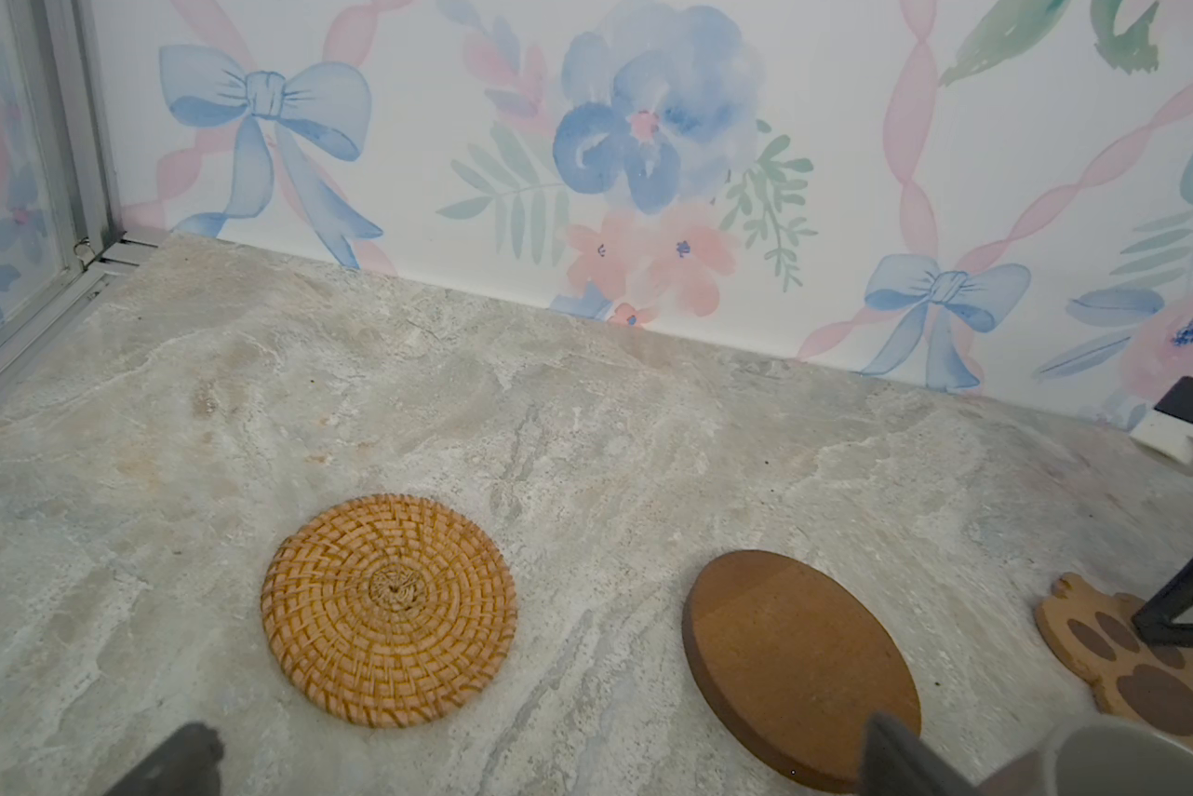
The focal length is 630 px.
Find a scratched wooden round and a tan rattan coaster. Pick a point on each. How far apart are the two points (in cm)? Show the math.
Scratched wooden round: pixel (798, 663), depth ≈ 28.5 cm
Tan rattan coaster: pixel (389, 593), depth ≈ 27.3 cm
Difference across the image ≈ 18.7 cm
Depth difference = 28.5 - 27.3 = 1.2 cm
Distance = √(difference across the image² + depth difference²) = √(18.7² + 1.2²) = 18.7 cm
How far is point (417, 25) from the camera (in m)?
0.42
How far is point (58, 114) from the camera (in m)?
0.42
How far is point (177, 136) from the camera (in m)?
0.46
